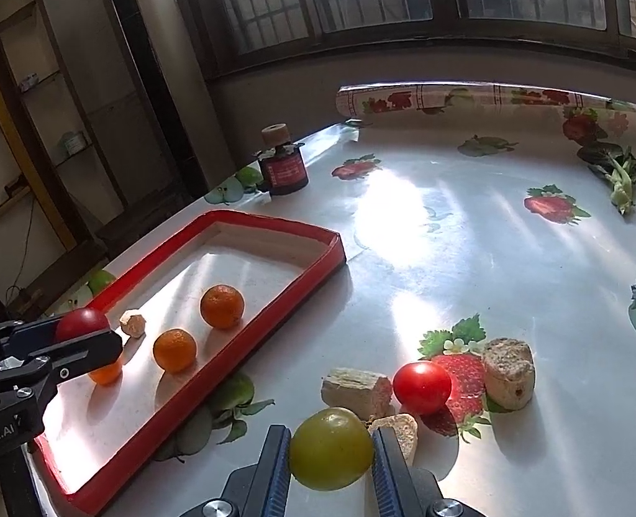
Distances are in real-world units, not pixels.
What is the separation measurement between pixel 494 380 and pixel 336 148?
0.510 meters

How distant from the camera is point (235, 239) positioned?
43.6 centimetres

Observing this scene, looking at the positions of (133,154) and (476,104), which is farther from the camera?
(133,154)

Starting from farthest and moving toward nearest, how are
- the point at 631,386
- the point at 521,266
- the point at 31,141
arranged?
1. the point at 31,141
2. the point at 521,266
3. the point at 631,386

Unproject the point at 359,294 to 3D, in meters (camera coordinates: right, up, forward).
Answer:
(0.034, -0.029, 0.309)

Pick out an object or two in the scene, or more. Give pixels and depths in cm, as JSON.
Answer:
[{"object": "green tomato", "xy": [330, 448], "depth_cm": 10.2}, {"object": "fruit-print cloth", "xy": [505, 259], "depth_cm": 30.2}]

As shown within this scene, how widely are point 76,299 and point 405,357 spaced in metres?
0.395

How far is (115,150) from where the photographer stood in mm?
1879

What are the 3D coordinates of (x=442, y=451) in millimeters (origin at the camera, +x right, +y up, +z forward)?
(69, -104, 183)

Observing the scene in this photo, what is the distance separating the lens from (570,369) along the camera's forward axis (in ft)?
0.658

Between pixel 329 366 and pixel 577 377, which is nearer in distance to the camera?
pixel 577 377

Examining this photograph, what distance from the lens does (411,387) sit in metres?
0.199

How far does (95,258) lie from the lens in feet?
5.533

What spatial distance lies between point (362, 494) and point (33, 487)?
9.54 inches

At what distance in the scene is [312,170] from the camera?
56.8 centimetres

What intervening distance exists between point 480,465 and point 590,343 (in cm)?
12.3

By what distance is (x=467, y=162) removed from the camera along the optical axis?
483mm

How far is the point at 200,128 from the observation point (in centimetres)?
196.8
